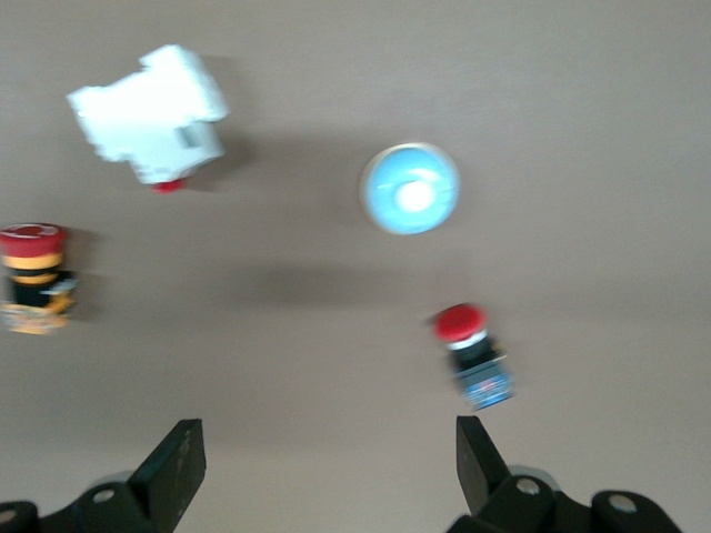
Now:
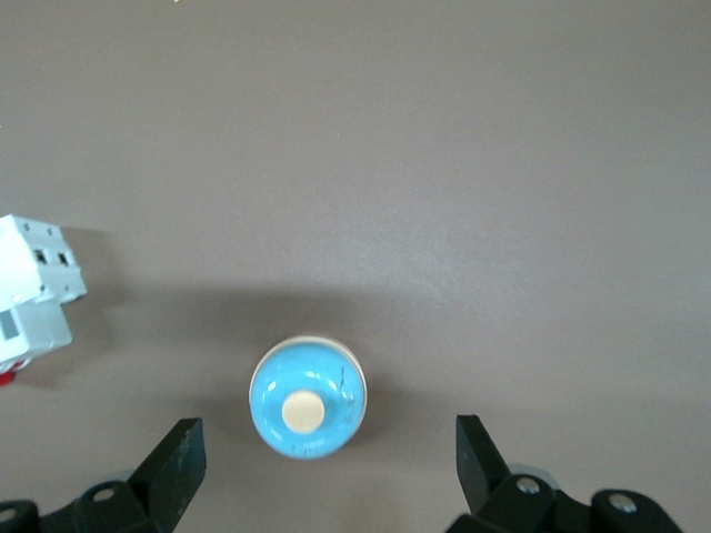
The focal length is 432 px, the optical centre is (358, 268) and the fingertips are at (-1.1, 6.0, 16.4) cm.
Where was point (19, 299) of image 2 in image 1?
[194, 116]
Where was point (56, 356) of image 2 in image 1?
[212, 166]
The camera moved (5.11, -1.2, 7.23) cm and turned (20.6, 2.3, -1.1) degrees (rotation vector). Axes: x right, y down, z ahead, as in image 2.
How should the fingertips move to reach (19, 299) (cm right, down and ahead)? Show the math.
Same point in image 1: (194, 116)
Lens distortion: small
Corrected for the turn = (194, 116) rotated by (-20.6, -2.3, 1.1) degrees = (185, 273)
Parallax in x = 185 - 19 = 166 px
Pixels from centre = 185 - 358 = -173 px
Depth = (focal length * move right - pixels from centre * move ahead) / parallax = (432 * 5.11 - (-173) * 7.23) / 166 = (2207.52 - (-1250.79)) / 166 = 3458.31 / 166 = 20.8 cm
Right of the camera ≈ -16.5 cm
Down from the camera ≈ 1.5 cm
From the fingertips = (right, down, depth) - fingertips = (-16.5, 1.5, 20.8) - (-1.1, 6.0, 16.4) = (-15.4, -4.5, 4.4) cm
Between the fingers? no
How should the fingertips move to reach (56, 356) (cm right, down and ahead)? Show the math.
Same point in image 1: (212, 166)
Lens distortion: small
Corrected for the turn = (212, 166) rotated by (-20.6, -2.3, 1.1) degrees = (196, 320)
Parallax in x = 196 - 56 = 140 px
Pixels from centre = 196 - 358 = -162 px
Depth = (focal length * move right - pixels from centre * move ahead) / parallax = (432 * 5.11 - (-162) * 7.23) / 140 = (2207.52 - (-1171.26)) / 140 = 3378.78 / 140 = 24.1 cm
Right of the camera ≈ -17.1 cm
Down from the camera ≈ 5.0 cm
From the fingertips = (right, down, depth) - fingertips = (-17.1, 5.0, 24.1) - (-1.1, 6.0, 16.4) = (-16.0, -1.0, 7.7) cm
Between the fingers? no
